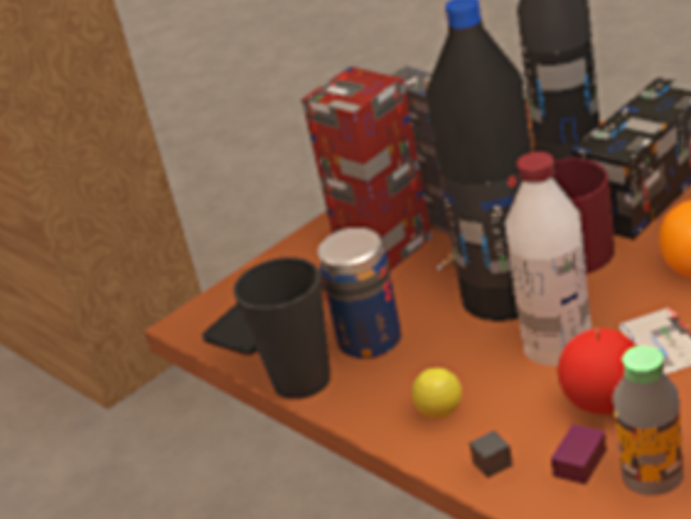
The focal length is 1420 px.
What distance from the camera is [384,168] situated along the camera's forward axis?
1.41 metres

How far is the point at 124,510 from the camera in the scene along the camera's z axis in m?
2.36

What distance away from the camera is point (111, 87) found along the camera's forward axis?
2393 millimetres

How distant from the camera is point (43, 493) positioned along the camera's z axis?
7.989 ft

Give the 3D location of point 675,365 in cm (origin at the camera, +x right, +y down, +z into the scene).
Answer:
(29.4, 9.4, 125.4)

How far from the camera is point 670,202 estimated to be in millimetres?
1465

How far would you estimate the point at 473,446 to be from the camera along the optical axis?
46.43 inches

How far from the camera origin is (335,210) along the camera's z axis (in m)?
1.46

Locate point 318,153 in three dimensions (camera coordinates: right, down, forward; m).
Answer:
(-0.027, -0.106, 1.430)

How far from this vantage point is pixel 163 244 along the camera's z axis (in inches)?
101.12

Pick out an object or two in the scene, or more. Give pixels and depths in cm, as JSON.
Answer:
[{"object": "bottle", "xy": [647, 424], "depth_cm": 108.5}, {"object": "cup", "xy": [288, 325], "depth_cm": 125.8}]

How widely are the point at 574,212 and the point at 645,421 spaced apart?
220mm

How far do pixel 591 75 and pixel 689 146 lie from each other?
13.0cm
